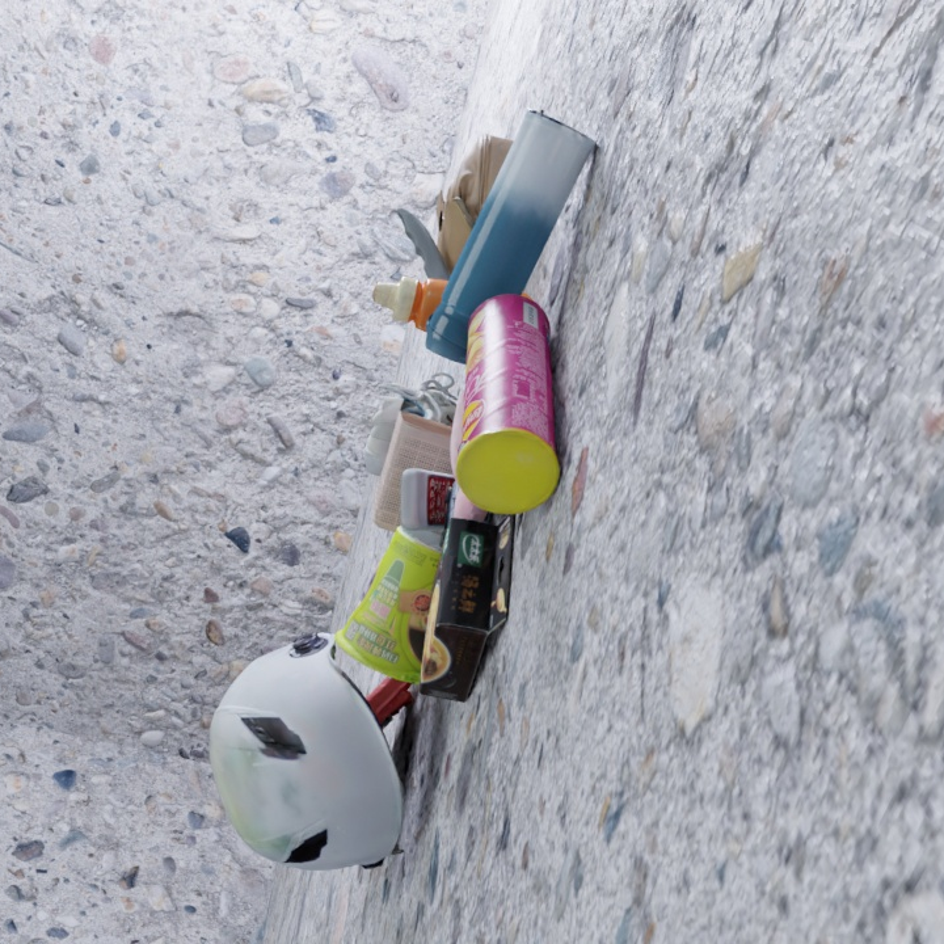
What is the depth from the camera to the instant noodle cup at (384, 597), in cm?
111.2
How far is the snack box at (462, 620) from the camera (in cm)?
98.1
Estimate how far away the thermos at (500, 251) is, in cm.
102.3
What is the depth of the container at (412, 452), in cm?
122.5
